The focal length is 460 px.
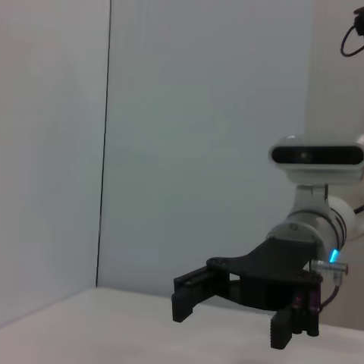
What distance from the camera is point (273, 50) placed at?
866mm

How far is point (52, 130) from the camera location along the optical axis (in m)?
0.74

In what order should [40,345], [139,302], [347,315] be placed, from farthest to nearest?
1. [347,315]
2. [139,302]
3. [40,345]

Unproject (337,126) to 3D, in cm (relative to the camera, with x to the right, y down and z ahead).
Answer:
(56.8, -20.2, 175.2)

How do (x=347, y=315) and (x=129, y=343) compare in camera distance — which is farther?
(x=347, y=315)

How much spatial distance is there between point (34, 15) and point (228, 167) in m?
0.43

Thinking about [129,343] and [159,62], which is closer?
[129,343]

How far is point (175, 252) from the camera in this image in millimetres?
917

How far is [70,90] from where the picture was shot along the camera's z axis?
2.575 feet

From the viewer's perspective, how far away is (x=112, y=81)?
2.993 feet

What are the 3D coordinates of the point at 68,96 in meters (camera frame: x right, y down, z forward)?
(-0.194, -0.148, 0.784)

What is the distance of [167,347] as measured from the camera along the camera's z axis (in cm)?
66.3

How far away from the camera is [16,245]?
676 mm

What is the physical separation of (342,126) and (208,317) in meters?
1.17

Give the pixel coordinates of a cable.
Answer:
(343, 51)

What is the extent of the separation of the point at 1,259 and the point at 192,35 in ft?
1.74

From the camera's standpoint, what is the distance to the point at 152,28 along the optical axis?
0.89 metres

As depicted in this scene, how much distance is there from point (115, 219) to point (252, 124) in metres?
0.33
